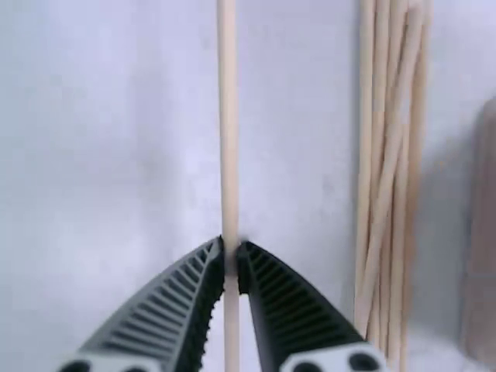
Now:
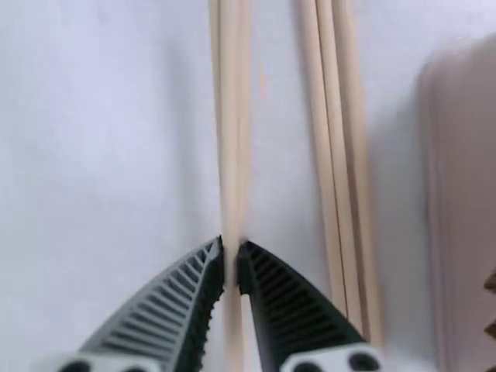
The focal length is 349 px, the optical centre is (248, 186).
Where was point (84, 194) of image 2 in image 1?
[177, 192]
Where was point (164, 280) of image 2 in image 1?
on the gripper
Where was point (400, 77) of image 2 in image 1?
[465, 106]
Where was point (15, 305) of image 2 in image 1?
[112, 281]
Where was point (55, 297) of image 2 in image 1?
[148, 276]
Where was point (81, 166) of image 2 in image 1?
[175, 167]
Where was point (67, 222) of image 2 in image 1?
[160, 214]
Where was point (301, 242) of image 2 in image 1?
[363, 245]
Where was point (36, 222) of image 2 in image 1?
[133, 212]
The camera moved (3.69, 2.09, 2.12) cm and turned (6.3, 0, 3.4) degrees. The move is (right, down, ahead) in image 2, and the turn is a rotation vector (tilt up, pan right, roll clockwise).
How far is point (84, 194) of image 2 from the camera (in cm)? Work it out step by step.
In image 1: (177, 192)
Lens distortion: small
Corrected for the turn = (177, 192) rotated by (-6.3, 0, -3.4) degrees = (178, 235)
Shift in x = 178 - 84 = 94 px
Pixels from centre = 178 - 248 = -70 px
Depth = (focal length * move right - pixels from centre * move ahead) / shift = (349 * 3.69 - (-70) * 2.12) / 94 = (1287.81 - (-148.4)) / 94 = 1436.21 / 94 = 15.3 cm
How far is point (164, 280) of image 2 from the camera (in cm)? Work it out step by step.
In image 1: it moves with the camera, so can't triangulate
Estimated depth: about 10.4 cm
